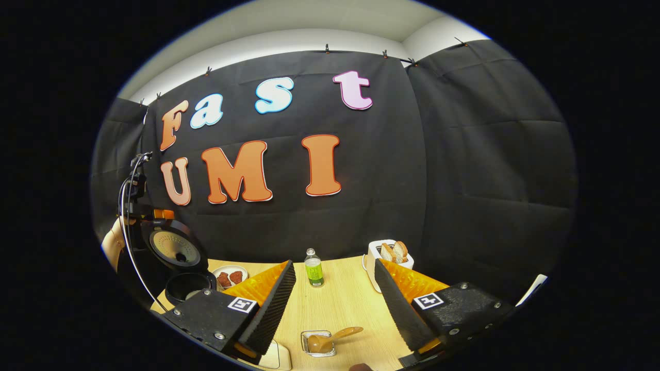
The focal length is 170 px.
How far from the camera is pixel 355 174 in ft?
2.58

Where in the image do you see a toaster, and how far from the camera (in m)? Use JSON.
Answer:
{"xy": [373, 251], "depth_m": 0.564}

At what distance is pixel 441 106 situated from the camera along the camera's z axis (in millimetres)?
617

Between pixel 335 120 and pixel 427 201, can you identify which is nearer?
pixel 335 120

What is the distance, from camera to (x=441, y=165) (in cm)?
71.0

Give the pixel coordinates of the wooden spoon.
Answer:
(330, 338)

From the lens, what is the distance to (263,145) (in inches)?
27.48

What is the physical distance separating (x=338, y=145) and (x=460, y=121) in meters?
0.63

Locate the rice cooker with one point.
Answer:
(188, 284)

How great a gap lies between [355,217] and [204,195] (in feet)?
2.73

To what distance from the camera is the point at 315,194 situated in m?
0.78

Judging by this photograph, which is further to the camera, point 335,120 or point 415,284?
point 335,120

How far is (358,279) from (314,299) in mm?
214

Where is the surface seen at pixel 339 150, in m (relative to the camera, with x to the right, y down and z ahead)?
(0.037, -0.204, 0.755)

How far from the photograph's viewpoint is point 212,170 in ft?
2.22

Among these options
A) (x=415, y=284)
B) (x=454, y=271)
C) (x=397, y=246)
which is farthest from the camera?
(x=454, y=271)

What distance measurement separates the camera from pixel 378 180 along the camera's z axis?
80.6cm

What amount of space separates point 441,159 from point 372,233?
0.59 meters

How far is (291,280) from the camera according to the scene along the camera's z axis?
126 mm

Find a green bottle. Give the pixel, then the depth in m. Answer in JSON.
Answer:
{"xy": [313, 268], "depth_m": 0.548}

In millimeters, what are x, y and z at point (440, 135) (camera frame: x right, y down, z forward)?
(565, -314, 676)
